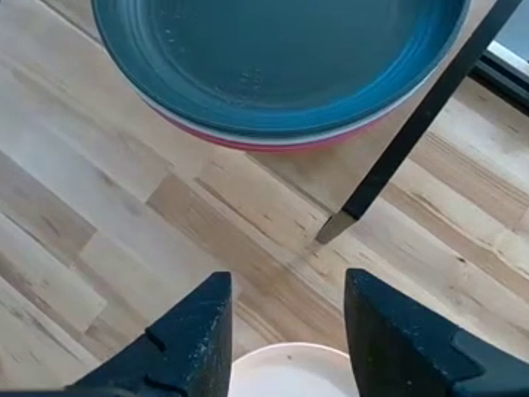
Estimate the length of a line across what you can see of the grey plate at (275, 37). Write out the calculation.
Actual size ≈ 17.3 cm
Opposite edges: (104, 40), (452, 40)
Apparent size = 452 − 104 = 348 px
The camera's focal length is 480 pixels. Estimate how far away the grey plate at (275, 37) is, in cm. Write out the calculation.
Distance = focal length × actual size / apparent size = 480 × 17.3 / 348 = 23.9 cm
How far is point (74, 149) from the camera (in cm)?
45.0
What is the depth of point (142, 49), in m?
0.258
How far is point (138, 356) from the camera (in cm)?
6.7
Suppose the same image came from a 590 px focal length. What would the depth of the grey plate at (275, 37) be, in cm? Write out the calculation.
Distance = focal length × actual size / apparent size = 590 × 17.3 / 348 = 29.3 cm
